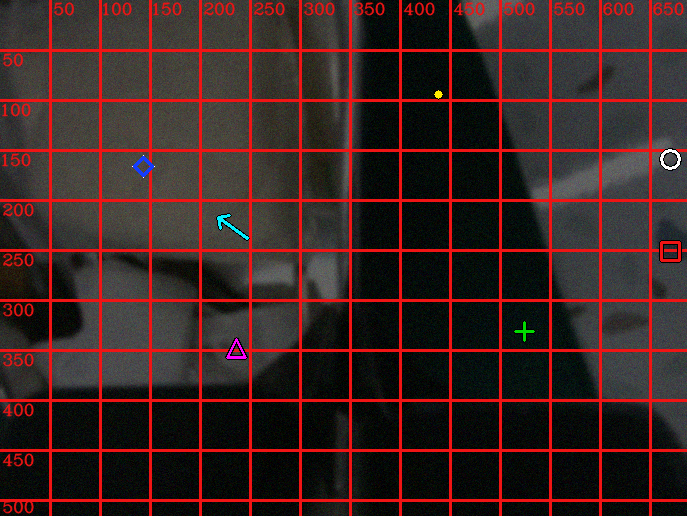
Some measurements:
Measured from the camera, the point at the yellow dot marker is 17.9 centimeters away.
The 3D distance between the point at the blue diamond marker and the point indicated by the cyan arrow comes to 2.4 centimeters.
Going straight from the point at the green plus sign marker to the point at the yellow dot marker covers 12.3 centimeters.
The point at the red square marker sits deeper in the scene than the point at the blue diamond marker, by 7.2 centimeters.
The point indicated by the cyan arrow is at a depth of 11.4 centimeters.
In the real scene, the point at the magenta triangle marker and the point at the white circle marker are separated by 18.7 centimeters, point to point.
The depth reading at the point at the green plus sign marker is 21.4 centimeters.
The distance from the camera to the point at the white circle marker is 17.0 centimeters.
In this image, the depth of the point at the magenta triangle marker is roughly 15.3 centimeters.
